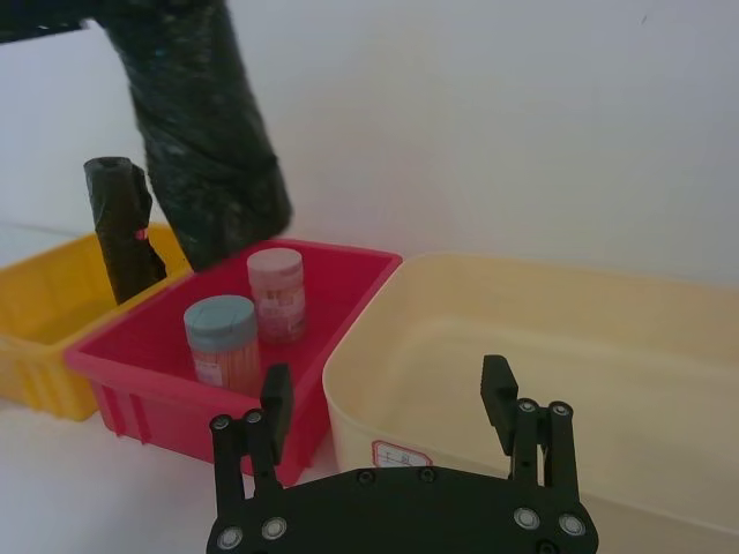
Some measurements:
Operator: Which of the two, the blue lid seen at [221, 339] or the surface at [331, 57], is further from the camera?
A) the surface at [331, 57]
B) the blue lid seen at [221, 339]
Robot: A
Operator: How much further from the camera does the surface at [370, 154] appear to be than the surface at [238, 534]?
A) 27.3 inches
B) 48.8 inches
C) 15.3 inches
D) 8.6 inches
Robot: C
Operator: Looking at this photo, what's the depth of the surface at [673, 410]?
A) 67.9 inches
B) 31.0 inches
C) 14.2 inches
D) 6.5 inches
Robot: C
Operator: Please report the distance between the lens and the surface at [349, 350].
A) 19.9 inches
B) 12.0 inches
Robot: B
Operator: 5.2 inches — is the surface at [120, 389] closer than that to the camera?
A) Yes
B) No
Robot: B
